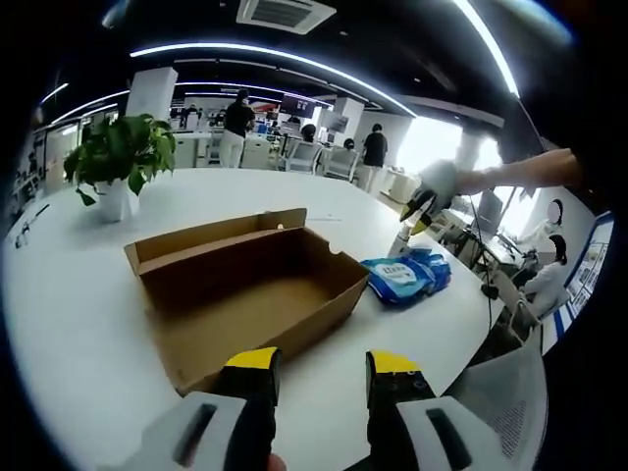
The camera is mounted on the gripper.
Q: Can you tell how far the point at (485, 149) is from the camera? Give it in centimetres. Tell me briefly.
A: The z-distance from the camera to the point at (485, 149) is 272.9 centimetres.
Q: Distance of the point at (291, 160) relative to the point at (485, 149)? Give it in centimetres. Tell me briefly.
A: The straight-line distance between the point at (485, 149) and the point at (291, 160) is 368.5 centimetres.
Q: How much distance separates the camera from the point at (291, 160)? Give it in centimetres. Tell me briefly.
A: From the viewpoint of this photo, the point at (291, 160) is 252.2 centimetres away.
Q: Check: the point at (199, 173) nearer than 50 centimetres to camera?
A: No
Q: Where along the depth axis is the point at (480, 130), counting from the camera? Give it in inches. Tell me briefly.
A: The camera sees the point at (480, 130) at a depth of 105.4 inches.
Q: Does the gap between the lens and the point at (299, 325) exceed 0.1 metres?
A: Yes
